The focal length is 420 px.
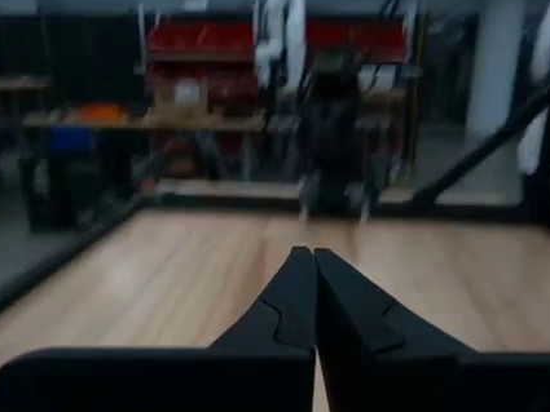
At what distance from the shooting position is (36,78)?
11.867 feet

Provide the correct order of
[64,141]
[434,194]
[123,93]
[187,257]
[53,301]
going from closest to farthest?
[53,301]
[187,257]
[434,194]
[64,141]
[123,93]

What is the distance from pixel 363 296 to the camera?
3.02 inches

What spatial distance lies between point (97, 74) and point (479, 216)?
3984 mm

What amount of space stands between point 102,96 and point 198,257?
3.791 m

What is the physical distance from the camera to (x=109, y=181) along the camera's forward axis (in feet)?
9.449

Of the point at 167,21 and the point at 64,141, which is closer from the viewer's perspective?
the point at 64,141

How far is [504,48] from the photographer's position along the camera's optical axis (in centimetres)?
443.6

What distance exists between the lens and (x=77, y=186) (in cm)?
283.5

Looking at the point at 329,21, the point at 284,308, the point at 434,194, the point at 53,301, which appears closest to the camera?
the point at 284,308

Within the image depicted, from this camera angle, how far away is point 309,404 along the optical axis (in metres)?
0.036

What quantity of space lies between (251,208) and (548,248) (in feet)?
1.617

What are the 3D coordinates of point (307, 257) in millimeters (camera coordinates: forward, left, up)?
(99, -8, -12)

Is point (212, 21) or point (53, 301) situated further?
point (212, 21)

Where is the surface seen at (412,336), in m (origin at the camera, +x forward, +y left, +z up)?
(0.062, -0.020, -0.019)

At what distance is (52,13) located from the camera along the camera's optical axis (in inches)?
151.09

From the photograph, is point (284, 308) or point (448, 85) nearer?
point (284, 308)

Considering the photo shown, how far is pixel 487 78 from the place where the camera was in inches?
177.93

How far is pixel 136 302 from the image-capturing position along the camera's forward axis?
48.4 cm

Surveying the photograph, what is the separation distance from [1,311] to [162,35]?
11.679ft

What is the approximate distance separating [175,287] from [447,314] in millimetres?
317

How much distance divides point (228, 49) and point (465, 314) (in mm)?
3479

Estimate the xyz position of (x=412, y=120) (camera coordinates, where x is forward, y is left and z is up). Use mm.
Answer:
(3652, -1208, 751)
